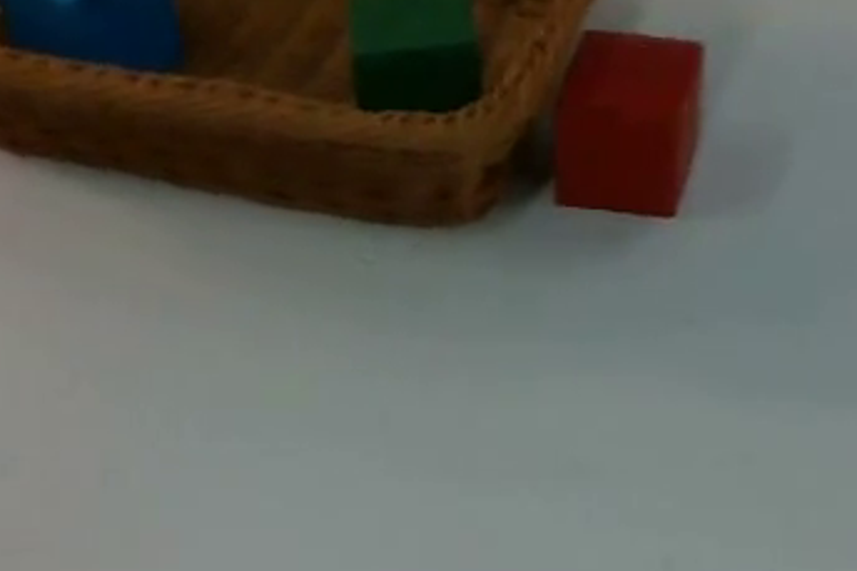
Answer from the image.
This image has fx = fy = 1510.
Considering only width, is the red cube at (x=629, y=98) narrow enough to pass between fingers opened to 4 in? Return a boolean.
true
For a robot that picked up the green cube at (x=414, y=31), which way would it carry it to reach the red cube at (x=629, y=98), left or right in the frame?
right
